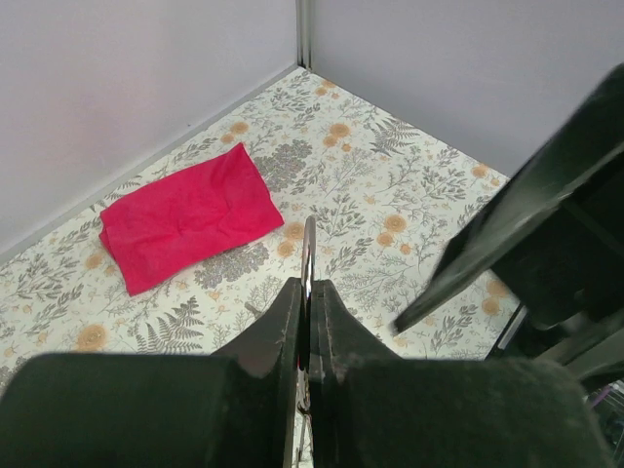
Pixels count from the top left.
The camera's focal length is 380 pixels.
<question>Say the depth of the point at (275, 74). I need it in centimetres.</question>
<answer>About 94.5 cm</answer>
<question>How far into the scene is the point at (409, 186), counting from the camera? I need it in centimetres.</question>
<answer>About 74.1 cm</answer>
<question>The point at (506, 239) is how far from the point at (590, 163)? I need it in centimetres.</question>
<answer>About 3.8 cm</answer>
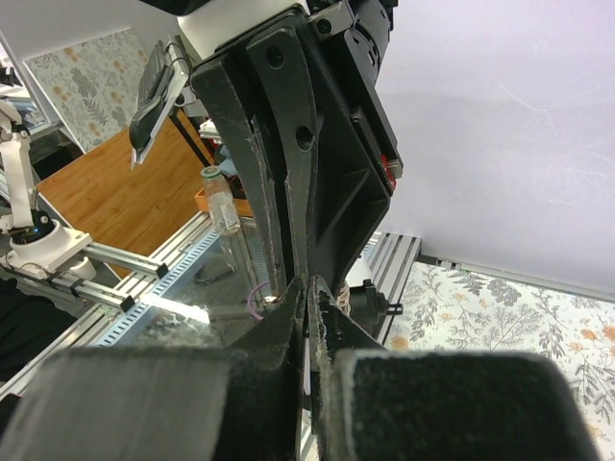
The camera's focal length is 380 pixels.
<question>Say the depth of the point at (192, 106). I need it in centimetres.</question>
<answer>About 81.9 cm</answer>
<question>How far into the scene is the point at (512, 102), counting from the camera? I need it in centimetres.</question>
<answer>About 60.8 cm</answer>
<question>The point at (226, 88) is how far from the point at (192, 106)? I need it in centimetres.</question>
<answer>About 73.5 cm</answer>
